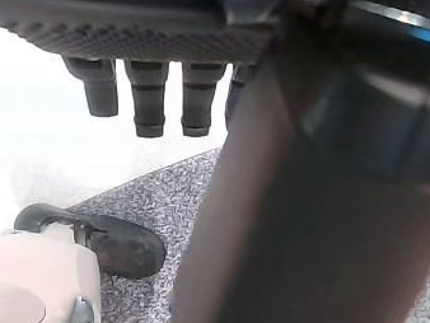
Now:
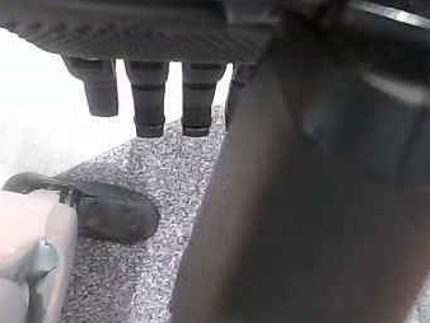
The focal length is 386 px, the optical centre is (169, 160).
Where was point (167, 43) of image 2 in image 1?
on the gripper
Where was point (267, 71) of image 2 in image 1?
on the gripper
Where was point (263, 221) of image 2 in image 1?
on the gripper
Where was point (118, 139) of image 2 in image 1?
[130, 175]
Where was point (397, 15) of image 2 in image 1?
on the gripper
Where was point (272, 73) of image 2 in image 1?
on the gripper
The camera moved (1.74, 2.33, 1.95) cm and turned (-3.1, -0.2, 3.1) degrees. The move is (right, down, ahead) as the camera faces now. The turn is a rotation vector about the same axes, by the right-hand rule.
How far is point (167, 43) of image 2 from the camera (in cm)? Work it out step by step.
In image 1: it moves with the camera, so can't triangulate
Depth by eye ≈ 7.7 cm
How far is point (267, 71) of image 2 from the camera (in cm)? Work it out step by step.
In image 1: it moves with the camera, so can't triangulate
Depth by eye ≈ 6.7 cm
